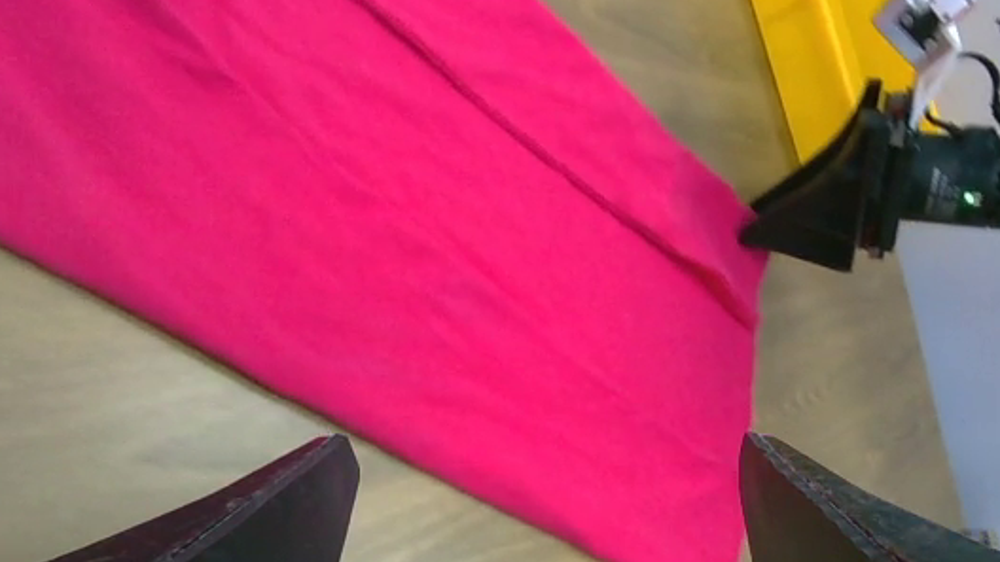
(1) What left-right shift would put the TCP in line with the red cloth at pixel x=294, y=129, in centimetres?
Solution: About 10.4 centimetres to the left, I think.
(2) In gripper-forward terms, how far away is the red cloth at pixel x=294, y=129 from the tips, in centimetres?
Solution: That'd be 17.5 centimetres.
